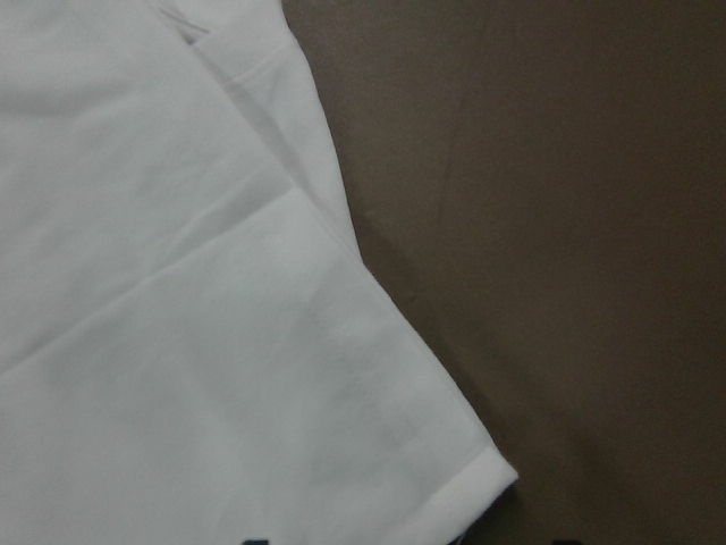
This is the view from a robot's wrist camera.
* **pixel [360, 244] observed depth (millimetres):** 186
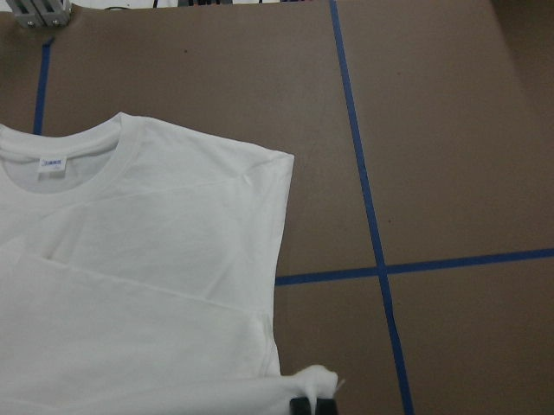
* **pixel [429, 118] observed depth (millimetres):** 528
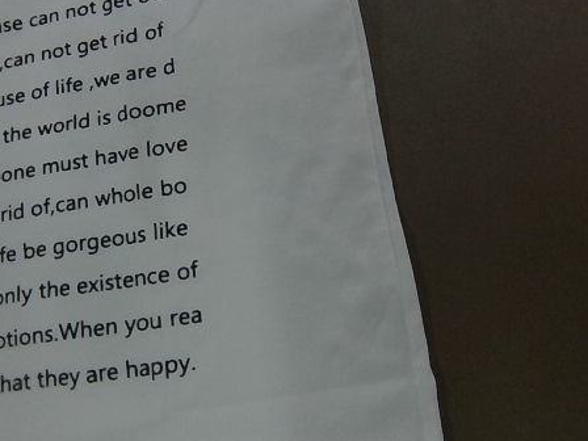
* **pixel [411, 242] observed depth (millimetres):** 296
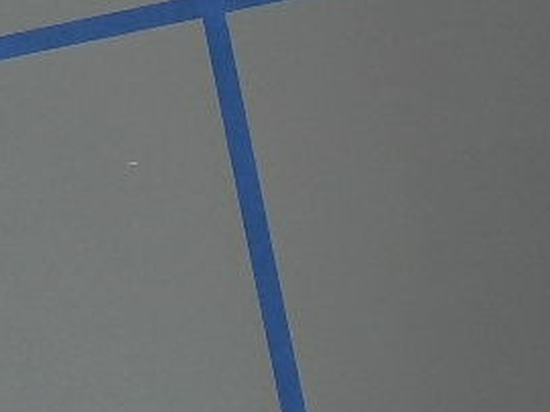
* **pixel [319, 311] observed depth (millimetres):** 397
